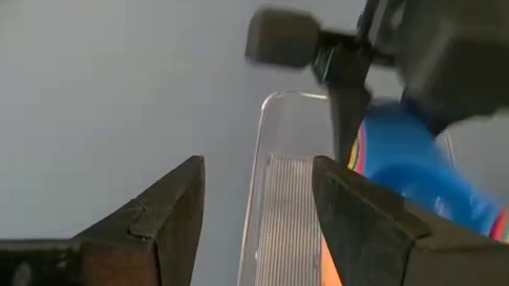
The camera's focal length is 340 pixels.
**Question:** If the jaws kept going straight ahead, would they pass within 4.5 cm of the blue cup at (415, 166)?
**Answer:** nope

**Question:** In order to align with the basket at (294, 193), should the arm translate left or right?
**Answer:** right

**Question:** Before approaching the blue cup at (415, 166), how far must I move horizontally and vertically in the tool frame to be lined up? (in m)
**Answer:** right: 0.094 / down: 0.038

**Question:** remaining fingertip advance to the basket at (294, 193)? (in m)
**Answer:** 0.221

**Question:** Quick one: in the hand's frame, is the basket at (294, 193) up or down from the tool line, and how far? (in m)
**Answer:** down: 0.155

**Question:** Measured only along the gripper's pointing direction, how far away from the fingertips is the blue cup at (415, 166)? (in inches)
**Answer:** 2.8

